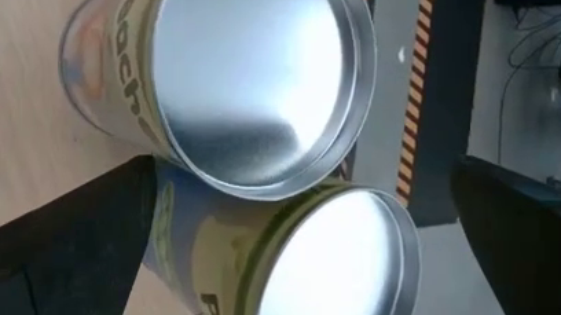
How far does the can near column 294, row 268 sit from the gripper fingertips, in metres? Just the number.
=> 0.033
